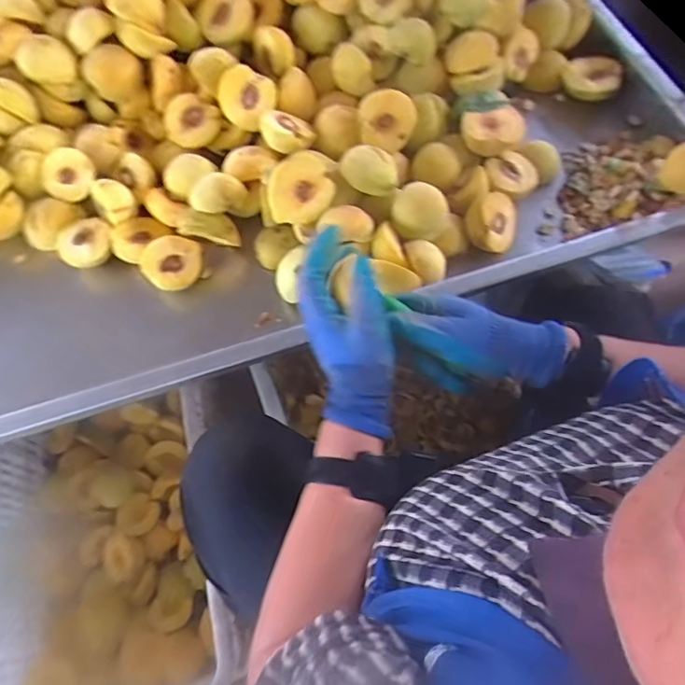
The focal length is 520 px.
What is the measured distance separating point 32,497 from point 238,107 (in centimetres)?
69.1

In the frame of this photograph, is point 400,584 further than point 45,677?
No

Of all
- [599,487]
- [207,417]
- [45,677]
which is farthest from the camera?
[45,677]

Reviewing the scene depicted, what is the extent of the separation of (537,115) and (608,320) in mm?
291

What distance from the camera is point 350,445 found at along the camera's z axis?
0.425 meters

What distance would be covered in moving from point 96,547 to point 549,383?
0.804 m

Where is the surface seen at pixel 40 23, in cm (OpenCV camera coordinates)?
(-41.4, -43.7, 71.9)

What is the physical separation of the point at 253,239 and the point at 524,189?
35.0cm

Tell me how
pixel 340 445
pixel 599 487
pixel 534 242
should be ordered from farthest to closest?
1. pixel 534 242
2. pixel 340 445
3. pixel 599 487

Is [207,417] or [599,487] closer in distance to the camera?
[599,487]

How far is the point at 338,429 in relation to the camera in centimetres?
42.7

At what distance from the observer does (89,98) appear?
2.355 feet

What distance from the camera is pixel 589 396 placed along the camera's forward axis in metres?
0.452

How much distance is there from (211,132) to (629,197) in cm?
54.4

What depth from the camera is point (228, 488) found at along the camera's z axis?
0.538 meters

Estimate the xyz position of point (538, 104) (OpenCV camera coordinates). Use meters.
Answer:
(0.266, -0.322, 0.711)

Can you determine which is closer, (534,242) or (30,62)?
(534,242)

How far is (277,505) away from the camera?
53.9 centimetres

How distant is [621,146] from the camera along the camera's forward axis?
676 mm

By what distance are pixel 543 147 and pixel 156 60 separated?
0.536m

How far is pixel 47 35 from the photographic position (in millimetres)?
709

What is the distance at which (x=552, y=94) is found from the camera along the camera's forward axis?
28.81 inches

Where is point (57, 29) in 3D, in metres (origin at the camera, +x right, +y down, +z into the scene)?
(-0.393, -0.431, 0.722)
